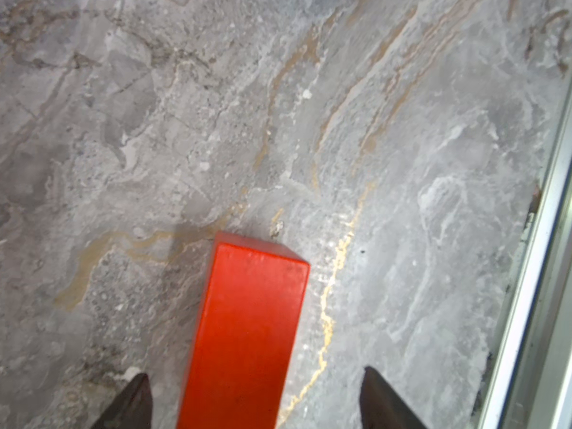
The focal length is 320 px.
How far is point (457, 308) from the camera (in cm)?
13.6
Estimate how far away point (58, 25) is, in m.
0.109
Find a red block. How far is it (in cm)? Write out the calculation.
Location: (259, 277)
Opposite edges: (195, 341), (289, 360)
Span in the image = √((289 − 195)² + (360 − 341)²) = 96 px
True span ≈ 2.8 cm
Distance = focal length × true span ÷ span in the image = 320 × 2.8 ÷ 96 = 9.3 cm
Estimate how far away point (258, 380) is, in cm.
9.3
